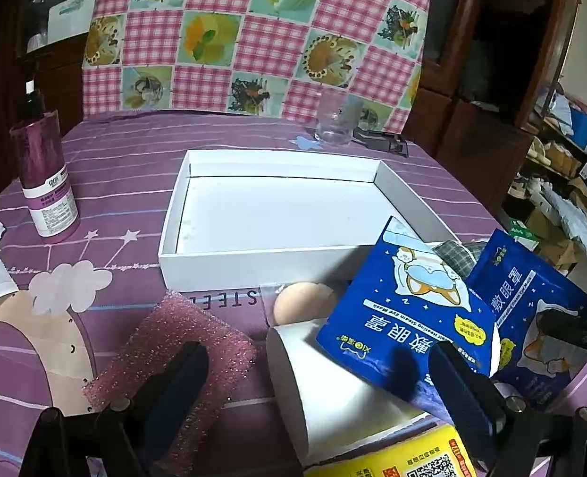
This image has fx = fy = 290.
the surface at <441, 325> range from camera: 5.3 inches
camera-to-surface at <136, 179> distance: 13.5 inches
depth at the surface at <84, 227>: 10.1 inches
distance camera to the surface at <482, 150>: 27.5 inches
depth at the surface at <96, 355>: 6.2 inches
